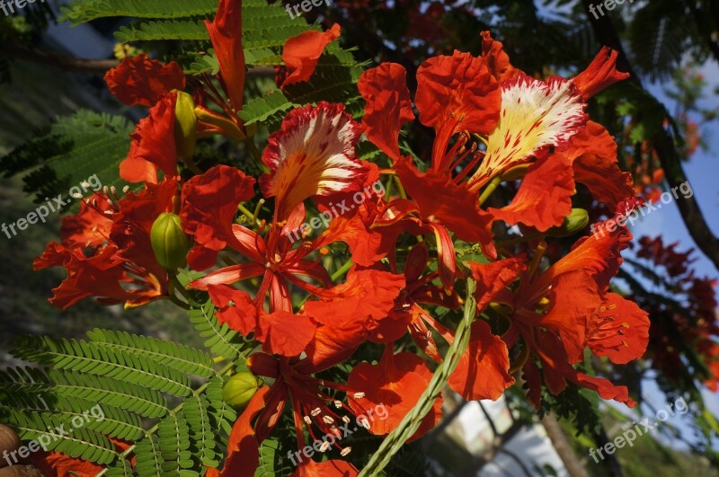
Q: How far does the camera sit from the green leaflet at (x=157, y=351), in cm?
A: 37.4 cm
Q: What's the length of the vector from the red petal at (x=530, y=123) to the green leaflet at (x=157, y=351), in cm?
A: 19.6 cm
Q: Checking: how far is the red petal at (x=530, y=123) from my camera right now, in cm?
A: 35.8 cm
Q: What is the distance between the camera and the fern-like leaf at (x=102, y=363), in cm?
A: 36.3 cm
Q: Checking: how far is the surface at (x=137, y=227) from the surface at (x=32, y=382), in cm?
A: 8.0 cm
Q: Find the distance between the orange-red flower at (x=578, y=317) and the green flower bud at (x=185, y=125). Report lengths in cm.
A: 19.1 cm
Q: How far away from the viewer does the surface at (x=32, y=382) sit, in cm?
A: 35.0 cm
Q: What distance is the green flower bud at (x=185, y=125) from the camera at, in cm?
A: 37.2 cm
